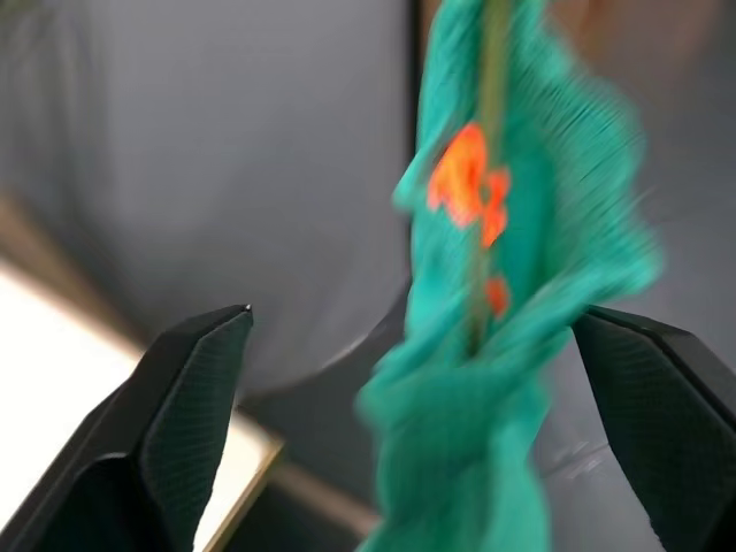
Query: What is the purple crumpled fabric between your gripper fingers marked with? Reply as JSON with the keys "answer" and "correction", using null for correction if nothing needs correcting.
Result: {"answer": "bright orange patches", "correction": "the fabric is green, not purple"}
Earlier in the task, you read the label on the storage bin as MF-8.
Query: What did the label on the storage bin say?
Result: MF-8
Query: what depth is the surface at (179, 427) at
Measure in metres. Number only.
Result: 0.069
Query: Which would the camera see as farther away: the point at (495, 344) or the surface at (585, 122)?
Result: surface at (585, 122)
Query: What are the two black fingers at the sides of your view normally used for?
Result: Gripping and holding objects
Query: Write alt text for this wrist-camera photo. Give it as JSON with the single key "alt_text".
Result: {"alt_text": "Blurry close-up of crumpled green fabric with orange patches between two black gripper fingers, against a grey background."}
